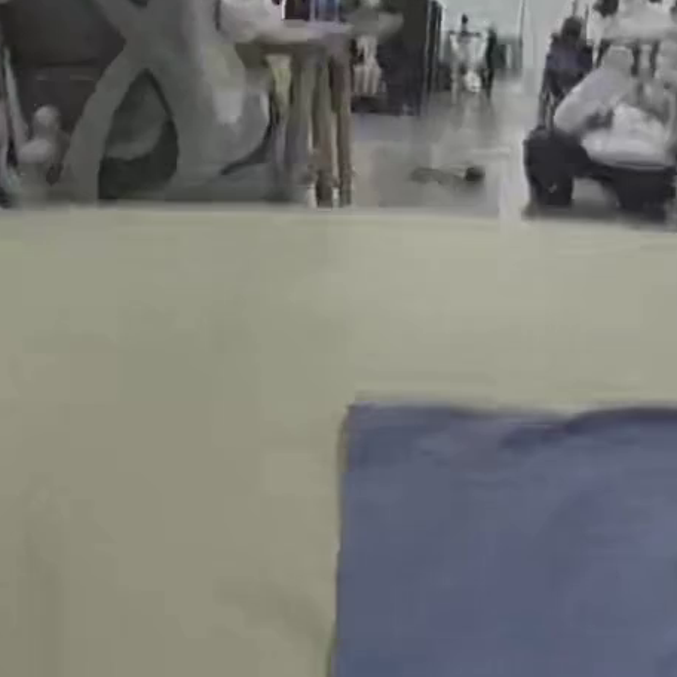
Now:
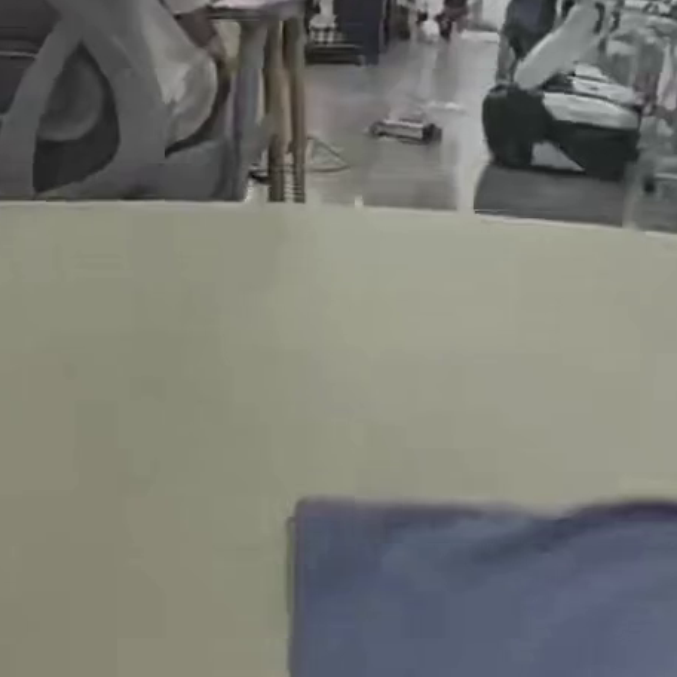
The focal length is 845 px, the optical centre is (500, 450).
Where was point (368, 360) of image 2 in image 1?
[411, 317]
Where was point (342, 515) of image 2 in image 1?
[384, 413]
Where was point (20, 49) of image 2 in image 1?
[85, 73]
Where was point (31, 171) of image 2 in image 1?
[96, 185]
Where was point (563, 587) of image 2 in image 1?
[579, 464]
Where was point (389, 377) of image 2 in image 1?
[429, 329]
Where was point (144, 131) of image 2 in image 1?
[202, 150]
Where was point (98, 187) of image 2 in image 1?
[160, 197]
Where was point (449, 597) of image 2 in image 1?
[477, 468]
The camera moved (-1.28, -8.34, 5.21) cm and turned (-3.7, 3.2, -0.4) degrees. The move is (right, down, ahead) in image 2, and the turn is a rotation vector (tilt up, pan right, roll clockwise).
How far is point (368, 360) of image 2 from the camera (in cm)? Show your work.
Match in image 1: (411, 317)
Lens distortion: small
Corrected for the turn = (411, 317) rotated by (3.7, -3.2, 0.4) degrees = (363, 258)
Shift in y = 258 - 360 = -102 px
Pixels from centre = 258 - 450 = -192 px
Depth = (focal length * move down - pixels from centre * move ahead) / shift = (845 * (-8.34) - (-192) * 5.21) / (-102) = (-7047.3 - (-1000.32)) / (-102) = -6046.98 / (-102) = 59.3 cm
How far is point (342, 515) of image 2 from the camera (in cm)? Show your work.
Match in image 1: (384, 413)
Lens distortion: small
Corrected for the turn = (384, 413) rotated by (3.7, -3.2, 0.4) degrees = (335, 356)
Shift in y = 356 - 515 = -159 px
Pixels from centre = 356 - 450 = -94 px
Depth = (focal length * move down - pixels from centre * move ahead) / shift = (845 * (-8.34) - (-94) * 5.21) / (-159) = (-7047.3 - (-489.74)) / (-159) = -6557.56 / (-159) = 41.2 cm
